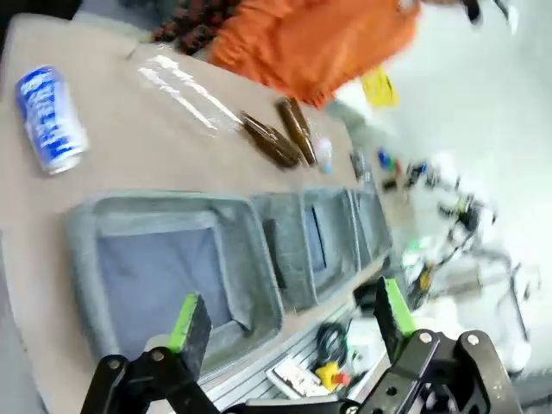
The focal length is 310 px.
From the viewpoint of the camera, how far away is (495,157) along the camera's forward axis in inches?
105.86

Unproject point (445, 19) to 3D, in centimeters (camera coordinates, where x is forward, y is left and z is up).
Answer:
(275.8, -195.9, 222.5)

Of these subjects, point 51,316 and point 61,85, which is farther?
point 61,85

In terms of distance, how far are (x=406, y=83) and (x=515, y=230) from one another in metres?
2.029

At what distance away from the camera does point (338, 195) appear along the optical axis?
30.53 inches

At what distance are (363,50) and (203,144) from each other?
626mm

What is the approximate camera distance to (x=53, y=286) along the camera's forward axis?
0.281m

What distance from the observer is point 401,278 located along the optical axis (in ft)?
6.117

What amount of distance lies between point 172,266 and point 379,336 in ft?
2.695

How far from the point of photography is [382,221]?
1082mm

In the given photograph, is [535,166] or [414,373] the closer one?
[414,373]

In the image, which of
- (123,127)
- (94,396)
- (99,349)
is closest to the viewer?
(94,396)

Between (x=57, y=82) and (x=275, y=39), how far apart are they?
0.674 meters

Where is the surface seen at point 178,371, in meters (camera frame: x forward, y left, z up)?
(0.088, 0.031, -0.051)

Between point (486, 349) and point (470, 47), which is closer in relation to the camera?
point (486, 349)

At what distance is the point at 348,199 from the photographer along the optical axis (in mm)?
774

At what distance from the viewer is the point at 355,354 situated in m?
1.004

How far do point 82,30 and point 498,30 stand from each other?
3.865 metres

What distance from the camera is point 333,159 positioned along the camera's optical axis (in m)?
1.031

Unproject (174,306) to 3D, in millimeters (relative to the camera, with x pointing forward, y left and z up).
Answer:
(408, 141, -132)

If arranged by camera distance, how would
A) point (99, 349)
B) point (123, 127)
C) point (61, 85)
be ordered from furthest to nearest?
point (123, 127) > point (61, 85) > point (99, 349)

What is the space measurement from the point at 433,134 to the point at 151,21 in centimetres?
292.4

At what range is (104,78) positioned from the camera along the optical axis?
404 millimetres
